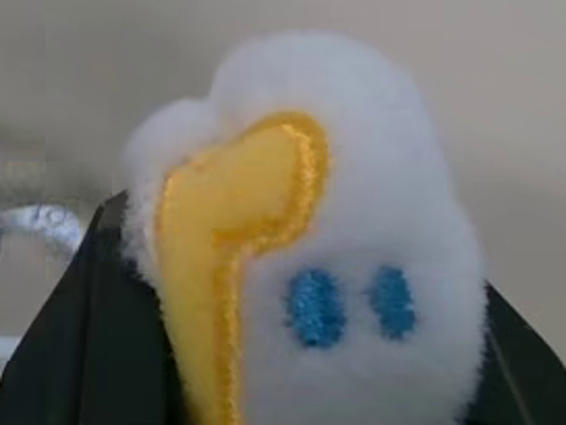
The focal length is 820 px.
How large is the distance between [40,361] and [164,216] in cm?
1.6

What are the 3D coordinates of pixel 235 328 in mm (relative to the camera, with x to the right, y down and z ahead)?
(-4, 9, 66)

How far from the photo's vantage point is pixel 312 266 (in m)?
0.07

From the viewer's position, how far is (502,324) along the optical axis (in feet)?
0.25

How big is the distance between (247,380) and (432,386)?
0.047ft

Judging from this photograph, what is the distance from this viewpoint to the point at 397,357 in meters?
0.07

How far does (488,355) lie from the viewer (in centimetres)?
7.3

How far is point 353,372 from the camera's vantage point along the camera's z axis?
0.07m

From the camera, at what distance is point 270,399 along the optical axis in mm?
64

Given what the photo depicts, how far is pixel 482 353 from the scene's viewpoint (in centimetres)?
7.2

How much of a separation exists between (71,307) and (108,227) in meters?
0.01

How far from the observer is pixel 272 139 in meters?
0.07

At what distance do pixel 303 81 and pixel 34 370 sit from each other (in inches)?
1.43

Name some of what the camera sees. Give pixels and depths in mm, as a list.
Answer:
- little white plush charm (316, 318): 64 mm

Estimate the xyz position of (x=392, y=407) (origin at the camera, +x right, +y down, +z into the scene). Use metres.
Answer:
(0.008, 0.015, 0.065)
